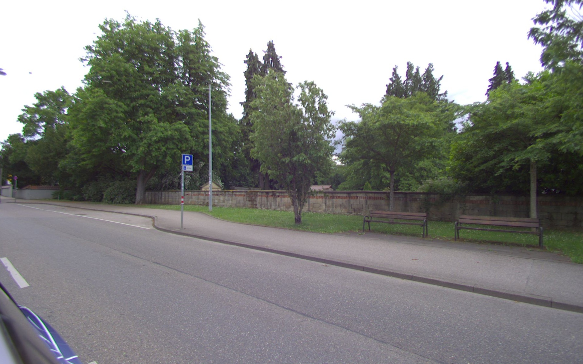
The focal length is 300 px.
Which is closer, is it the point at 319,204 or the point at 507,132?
the point at 507,132

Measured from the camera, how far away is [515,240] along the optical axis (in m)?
9.29

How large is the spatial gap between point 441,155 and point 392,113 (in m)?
3.96

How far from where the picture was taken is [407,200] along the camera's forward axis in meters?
15.2

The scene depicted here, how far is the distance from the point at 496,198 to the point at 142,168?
24.8m

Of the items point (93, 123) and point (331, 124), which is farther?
point (93, 123)

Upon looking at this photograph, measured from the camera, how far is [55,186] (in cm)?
4704

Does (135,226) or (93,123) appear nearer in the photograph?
(135,226)

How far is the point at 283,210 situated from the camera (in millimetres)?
19927

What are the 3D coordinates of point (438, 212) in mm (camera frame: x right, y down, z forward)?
(7193, 1469, 14377)

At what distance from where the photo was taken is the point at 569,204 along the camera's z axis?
11698 mm

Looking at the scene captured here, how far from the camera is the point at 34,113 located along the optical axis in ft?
137

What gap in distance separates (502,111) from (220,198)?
736 inches

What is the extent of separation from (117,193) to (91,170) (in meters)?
6.65

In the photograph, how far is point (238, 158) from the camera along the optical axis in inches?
2100

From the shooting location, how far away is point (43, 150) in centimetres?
3605

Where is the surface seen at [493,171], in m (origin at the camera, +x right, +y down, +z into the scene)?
(8.33, -0.38, 12.21)

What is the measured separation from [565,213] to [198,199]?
906 inches

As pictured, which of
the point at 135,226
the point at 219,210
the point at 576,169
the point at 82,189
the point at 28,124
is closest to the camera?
the point at 576,169

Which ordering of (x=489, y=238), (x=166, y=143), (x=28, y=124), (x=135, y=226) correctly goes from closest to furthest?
(x=489, y=238) → (x=135, y=226) → (x=166, y=143) → (x=28, y=124)

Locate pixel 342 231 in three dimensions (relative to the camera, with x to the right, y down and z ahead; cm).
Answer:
(205, 182, 1115)

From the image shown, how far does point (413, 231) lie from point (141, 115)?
23.7 m

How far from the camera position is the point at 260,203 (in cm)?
2123
